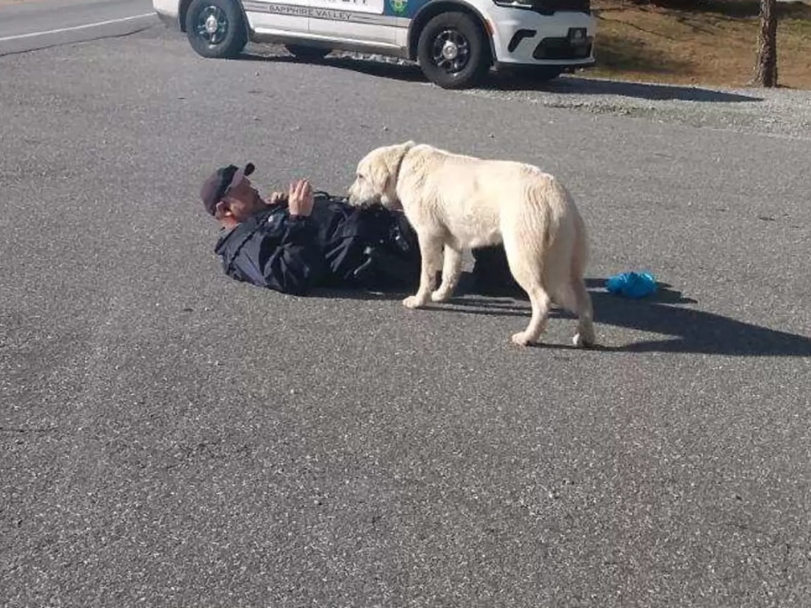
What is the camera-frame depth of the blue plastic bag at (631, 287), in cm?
614.1
